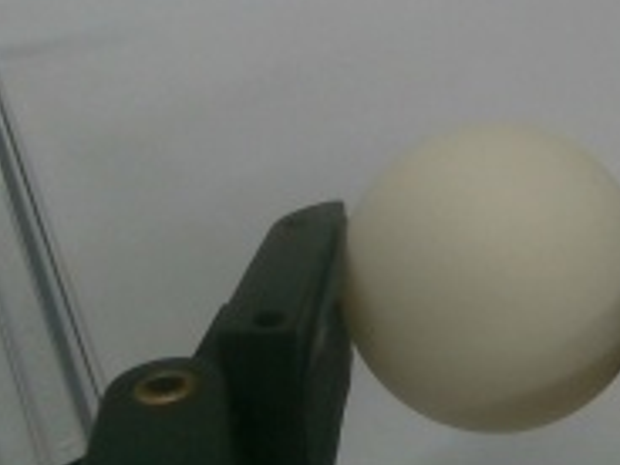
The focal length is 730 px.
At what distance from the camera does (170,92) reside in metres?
0.240

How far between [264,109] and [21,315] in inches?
3.64

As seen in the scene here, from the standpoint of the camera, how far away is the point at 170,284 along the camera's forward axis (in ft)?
0.673

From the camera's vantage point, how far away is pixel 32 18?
0.253 meters

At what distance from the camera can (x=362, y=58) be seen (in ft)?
0.826

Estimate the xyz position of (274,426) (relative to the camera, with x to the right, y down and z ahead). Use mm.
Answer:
(-3, 20, 76)

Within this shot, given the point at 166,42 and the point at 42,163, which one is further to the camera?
the point at 166,42

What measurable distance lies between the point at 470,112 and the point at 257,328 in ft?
0.604

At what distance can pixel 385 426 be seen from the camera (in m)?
0.186

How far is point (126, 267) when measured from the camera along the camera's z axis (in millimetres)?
207

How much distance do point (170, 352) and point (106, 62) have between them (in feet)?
0.339

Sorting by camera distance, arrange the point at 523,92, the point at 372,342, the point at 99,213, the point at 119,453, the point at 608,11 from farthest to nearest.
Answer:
1. the point at 608,11
2. the point at 523,92
3. the point at 99,213
4. the point at 372,342
5. the point at 119,453

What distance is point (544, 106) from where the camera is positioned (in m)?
0.244

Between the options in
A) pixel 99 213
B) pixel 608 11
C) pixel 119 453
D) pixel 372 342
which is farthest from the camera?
pixel 608 11

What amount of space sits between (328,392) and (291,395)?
10 millimetres

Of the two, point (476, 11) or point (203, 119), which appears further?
point (476, 11)

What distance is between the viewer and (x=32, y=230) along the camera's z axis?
0.212 metres

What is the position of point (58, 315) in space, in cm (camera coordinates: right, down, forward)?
(-6.3, 2.1, 19.9)

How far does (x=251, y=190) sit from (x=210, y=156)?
0.017 m

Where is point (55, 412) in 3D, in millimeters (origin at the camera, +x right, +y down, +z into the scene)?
(-60, 43, 186)

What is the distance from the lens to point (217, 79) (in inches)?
9.59

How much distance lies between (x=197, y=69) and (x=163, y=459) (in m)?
0.198

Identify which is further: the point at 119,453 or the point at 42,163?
the point at 42,163
